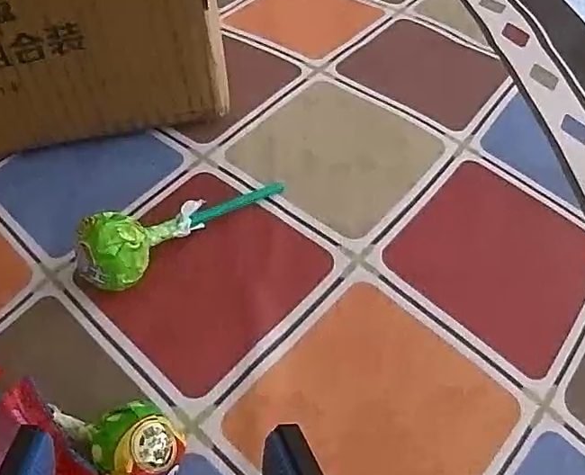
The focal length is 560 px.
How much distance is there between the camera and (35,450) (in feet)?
0.312

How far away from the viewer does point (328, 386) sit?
6.10 inches

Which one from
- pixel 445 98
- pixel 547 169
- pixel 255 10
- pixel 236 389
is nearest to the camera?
pixel 236 389

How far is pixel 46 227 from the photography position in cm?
19.5

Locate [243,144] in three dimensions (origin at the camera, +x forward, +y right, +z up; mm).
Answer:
(219, -19, 37)

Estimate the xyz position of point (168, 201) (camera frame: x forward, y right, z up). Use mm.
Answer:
(201, -45, 13)

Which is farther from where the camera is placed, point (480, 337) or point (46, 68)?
point (46, 68)

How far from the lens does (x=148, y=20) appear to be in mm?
180

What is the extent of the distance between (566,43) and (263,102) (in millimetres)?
177

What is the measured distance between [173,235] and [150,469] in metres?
0.082

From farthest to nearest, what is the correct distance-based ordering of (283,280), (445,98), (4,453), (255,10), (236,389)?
(255,10), (445,98), (283,280), (236,389), (4,453)

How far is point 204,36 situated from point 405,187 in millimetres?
90

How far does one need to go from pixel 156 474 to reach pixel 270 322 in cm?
6.1

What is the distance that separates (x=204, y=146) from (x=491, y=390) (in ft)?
0.460

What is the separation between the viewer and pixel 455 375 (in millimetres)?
156

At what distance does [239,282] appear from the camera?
0.177m

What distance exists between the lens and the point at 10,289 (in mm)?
177

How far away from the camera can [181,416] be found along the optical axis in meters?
0.149

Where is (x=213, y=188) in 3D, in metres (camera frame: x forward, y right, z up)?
(0.204, -0.029, 0.018)

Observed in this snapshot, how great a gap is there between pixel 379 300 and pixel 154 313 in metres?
0.071

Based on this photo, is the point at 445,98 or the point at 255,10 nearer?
the point at 445,98

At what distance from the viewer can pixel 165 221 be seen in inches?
7.66
